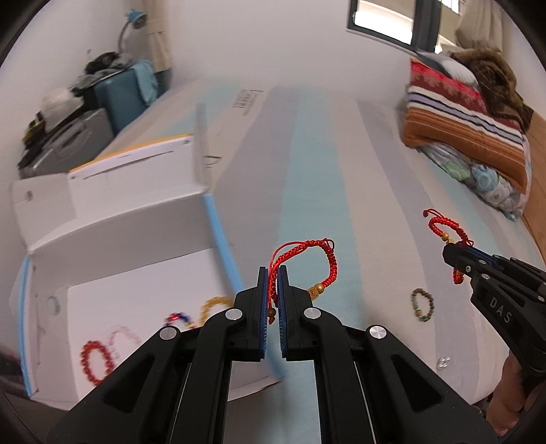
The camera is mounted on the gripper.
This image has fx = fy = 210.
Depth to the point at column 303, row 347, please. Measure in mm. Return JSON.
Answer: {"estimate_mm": 62}
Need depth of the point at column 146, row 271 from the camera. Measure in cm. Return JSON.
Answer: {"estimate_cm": 30}
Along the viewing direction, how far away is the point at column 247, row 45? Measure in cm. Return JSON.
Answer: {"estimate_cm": 79}
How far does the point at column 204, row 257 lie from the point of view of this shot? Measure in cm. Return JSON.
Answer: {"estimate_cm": 33}
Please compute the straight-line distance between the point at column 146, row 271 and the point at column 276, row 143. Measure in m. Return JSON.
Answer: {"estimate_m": 0.49}
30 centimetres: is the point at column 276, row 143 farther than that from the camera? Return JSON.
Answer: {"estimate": true}
